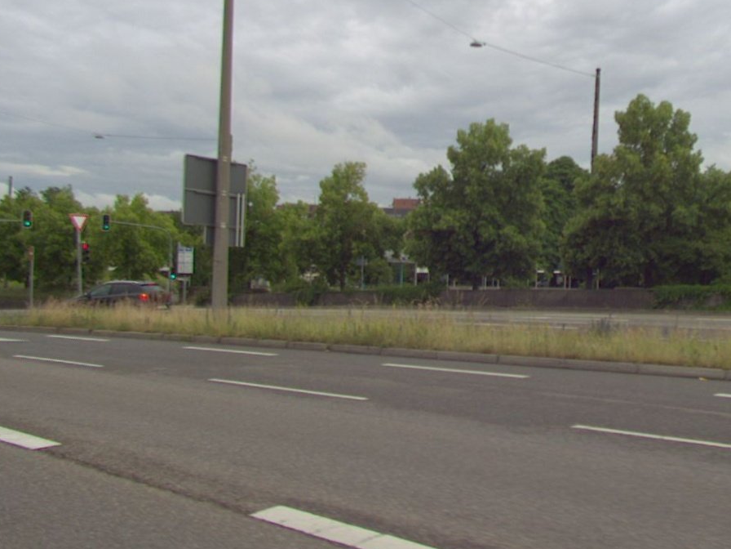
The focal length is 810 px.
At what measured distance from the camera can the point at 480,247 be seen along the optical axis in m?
43.8

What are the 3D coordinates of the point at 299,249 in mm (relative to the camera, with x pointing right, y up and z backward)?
(-3804, 1467, -50818)

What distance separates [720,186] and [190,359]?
85.7 ft

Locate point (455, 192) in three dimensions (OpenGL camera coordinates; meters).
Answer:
(4.77, 4.18, -42.50)

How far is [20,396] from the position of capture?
1071 cm

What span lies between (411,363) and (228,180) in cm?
974

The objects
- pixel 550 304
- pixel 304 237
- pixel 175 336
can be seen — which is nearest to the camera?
pixel 175 336

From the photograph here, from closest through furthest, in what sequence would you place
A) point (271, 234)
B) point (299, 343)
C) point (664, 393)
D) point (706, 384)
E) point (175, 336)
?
point (664, 393) → point (706, 384) → point (299, 343) → point (175, 336) → point (271, 234)

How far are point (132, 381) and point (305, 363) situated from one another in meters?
3.86

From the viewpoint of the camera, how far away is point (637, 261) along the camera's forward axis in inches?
1356

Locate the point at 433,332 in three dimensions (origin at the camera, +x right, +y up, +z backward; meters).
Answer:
(1.45, -1.16, -16.96)

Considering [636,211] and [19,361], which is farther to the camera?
[636,211]

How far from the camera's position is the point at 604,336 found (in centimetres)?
1668

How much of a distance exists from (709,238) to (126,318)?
23205 millimetres

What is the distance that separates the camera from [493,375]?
1323cm

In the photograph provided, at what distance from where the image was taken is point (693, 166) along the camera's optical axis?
110ft

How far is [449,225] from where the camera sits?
4026cm

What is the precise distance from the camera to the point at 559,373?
45.0 ft

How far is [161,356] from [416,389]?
7.06 metres

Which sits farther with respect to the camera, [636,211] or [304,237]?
[304,237]

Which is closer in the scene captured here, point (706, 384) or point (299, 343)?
point (706, 384)

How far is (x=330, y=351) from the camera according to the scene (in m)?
17.5

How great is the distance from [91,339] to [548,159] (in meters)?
26.8
